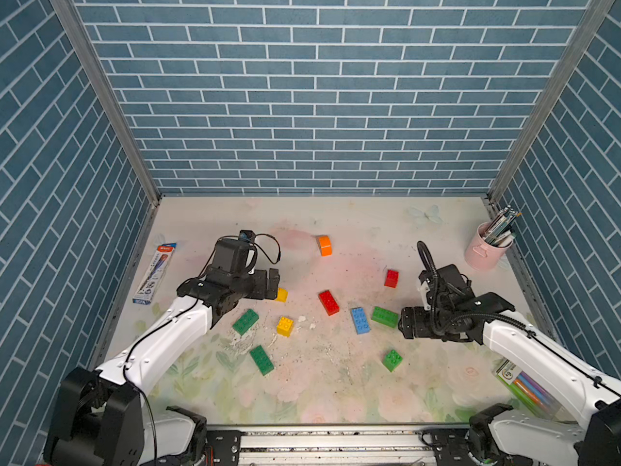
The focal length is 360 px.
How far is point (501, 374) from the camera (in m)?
0.84
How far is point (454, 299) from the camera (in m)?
0.66
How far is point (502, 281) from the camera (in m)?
1.04
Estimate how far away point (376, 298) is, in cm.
98.8
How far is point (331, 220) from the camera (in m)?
1.18
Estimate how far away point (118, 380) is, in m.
0.43
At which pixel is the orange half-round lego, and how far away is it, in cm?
(323, 241), 110.2 cm
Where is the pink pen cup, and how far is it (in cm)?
(480, 254), 100.1 cm
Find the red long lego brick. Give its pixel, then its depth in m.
(331, 306), 0.962 m
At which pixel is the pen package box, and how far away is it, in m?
(159, 260), 1.046 m
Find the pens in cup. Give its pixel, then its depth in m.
(499, 232), 0.982 m
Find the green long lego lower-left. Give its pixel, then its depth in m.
(259, 355), 0.872 m
